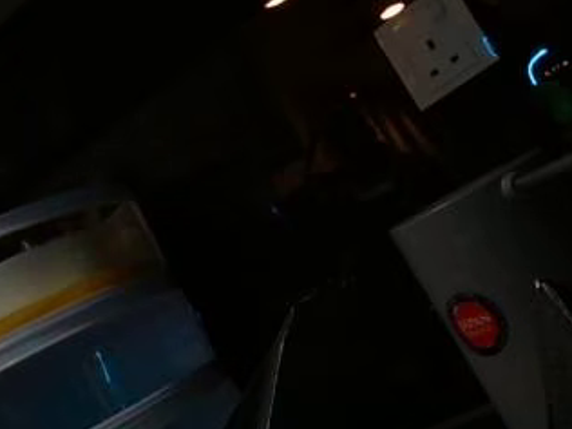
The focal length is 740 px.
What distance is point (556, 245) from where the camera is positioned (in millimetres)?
446

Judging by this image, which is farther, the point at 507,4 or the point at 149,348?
the point at 149,348

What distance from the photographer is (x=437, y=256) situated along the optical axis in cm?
47.0

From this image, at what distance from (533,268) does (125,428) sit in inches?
13.59

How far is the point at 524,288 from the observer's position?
44.4cm

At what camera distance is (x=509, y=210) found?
44.3 cm

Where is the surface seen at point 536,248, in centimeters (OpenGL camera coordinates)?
(15.8, -2.1, -44.3)

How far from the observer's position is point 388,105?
2.021 ft

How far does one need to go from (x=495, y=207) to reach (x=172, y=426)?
0.337 metres

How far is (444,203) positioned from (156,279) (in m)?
0.312

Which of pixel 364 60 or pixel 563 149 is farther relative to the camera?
pixel 364 60

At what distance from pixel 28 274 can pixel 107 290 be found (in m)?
0.067

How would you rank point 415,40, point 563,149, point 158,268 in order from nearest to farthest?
1. point 563,149
2. point 415,40
3. point 158,268

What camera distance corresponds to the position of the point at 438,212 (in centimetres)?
46.0

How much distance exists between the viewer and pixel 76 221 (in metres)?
0.679

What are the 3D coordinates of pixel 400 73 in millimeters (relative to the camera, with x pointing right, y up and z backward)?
(97, 120, -601)

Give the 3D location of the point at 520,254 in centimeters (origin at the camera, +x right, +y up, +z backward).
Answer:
(14.8, -2.4, -44.3)

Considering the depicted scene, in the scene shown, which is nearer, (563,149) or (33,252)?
(563,149)

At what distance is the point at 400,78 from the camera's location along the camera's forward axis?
23.74 inches

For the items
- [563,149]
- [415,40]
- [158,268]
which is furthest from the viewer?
[158,268]

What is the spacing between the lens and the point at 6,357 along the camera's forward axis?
61.2 centimetres

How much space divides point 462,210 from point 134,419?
0.318 m
